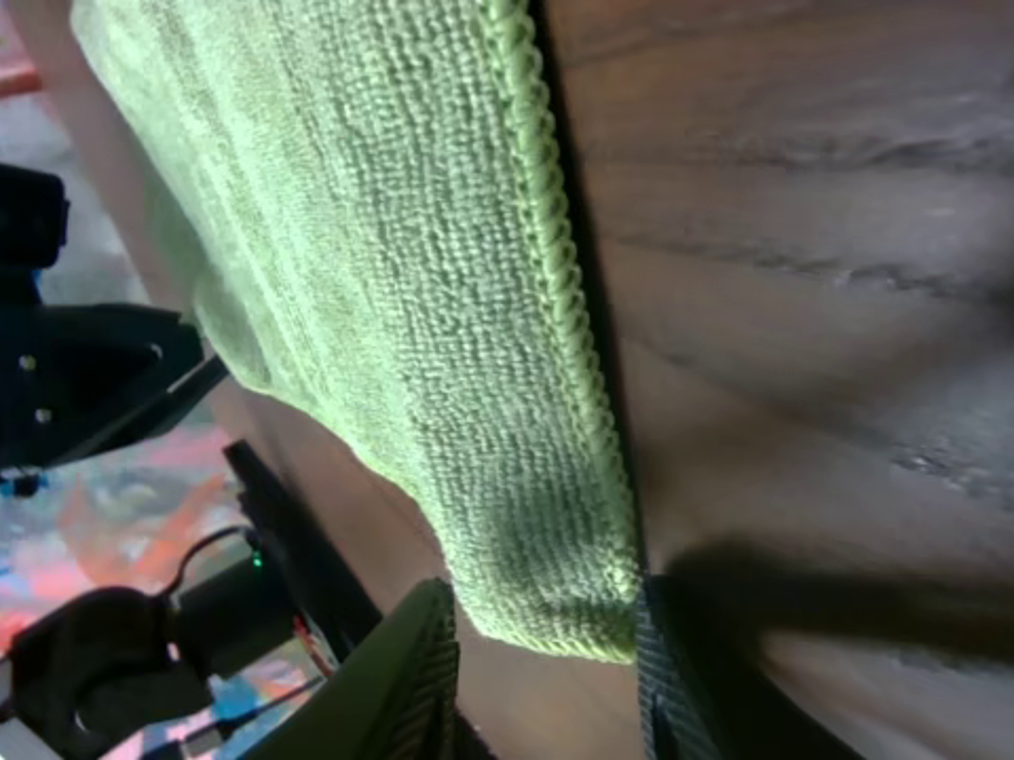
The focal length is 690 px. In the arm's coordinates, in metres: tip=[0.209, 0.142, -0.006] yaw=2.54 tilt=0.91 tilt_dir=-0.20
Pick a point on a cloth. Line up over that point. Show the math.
Cloth: pixel (341, 119)
Going straight down, the gripper lands at: (545, 624)
Offset right in the image ≈ -0.036 m
Offset up in the image ≈ 0.060 m
Image right, in the arm's axes = (cos(yaw), sin(yaw)) = (cos(2.54), sin(2.54)) = (-0.824, 0.566)
Image up, in the arm's axes = (-sin(yaw), cos(yaw)) = (-0.566, -0.824)
Move = offset right × image right + offset up × image up = -0.036 × (-0.824, 0.566) + 0.060 × (-0.566, -0.824) = (-0.004, -0.070) m
New position = tip + move = (0.209, 0.142) + (-0.004, -0.070) = (0.205, 0.072) m
Distance to move = √((-0.004)² + (-0.070)²) = 0.070 m
Lined up already (within 0.02 m)? 0.070 ≥ 0.02, so no
